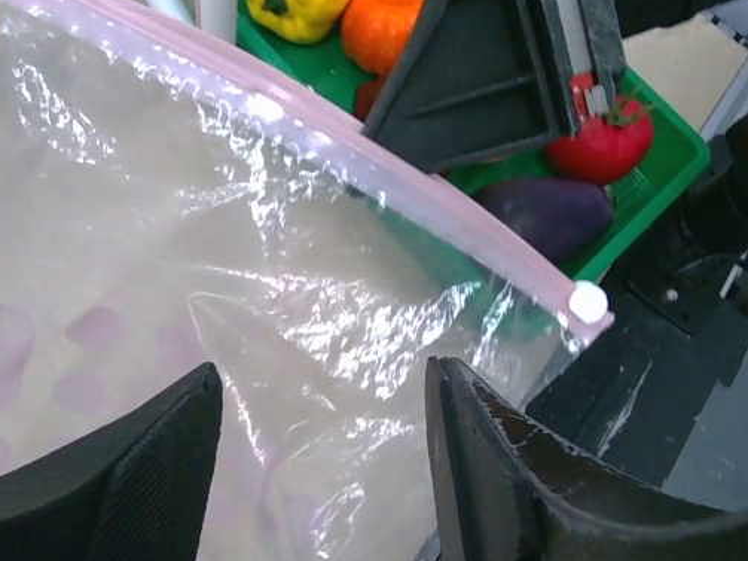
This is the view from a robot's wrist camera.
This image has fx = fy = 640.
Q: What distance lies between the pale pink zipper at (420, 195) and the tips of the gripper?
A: 3.6 inches
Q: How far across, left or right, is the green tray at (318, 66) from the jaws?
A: left 1.2 inches
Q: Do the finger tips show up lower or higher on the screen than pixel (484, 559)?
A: higher
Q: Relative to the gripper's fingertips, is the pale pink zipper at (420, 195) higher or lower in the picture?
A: higher
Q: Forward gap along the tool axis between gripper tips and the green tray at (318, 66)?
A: 15.1 inches
